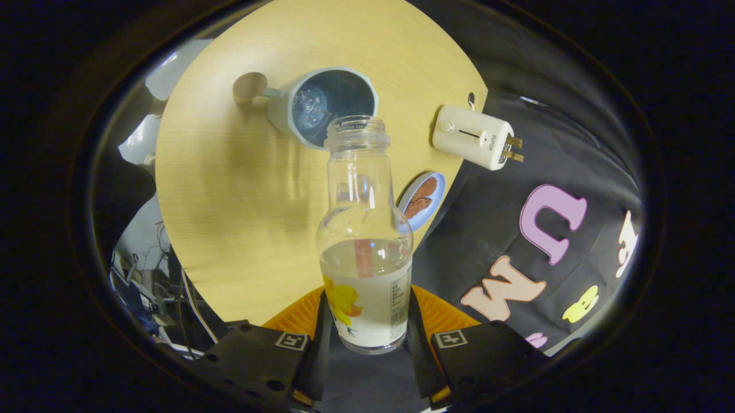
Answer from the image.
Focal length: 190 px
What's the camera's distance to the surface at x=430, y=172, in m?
about 0.456 meters
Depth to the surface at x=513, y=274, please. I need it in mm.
about 599 millimeters
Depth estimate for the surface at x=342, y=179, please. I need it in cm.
about 10.3 centimeters
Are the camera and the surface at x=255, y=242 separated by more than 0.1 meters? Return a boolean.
true
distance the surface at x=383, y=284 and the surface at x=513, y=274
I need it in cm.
about 82.5 centimeters
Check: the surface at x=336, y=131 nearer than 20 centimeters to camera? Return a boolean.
true
